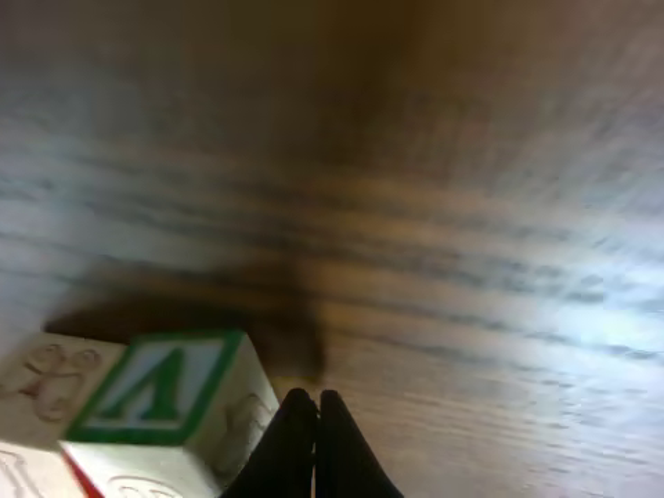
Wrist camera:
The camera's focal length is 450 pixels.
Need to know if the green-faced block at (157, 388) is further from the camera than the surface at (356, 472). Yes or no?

Yes

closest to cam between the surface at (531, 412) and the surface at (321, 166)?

The surface at (321, 166)

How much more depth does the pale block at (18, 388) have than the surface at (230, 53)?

2.8 cm

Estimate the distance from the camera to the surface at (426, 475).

11.1 cm

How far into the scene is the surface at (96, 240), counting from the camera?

9.0 cm

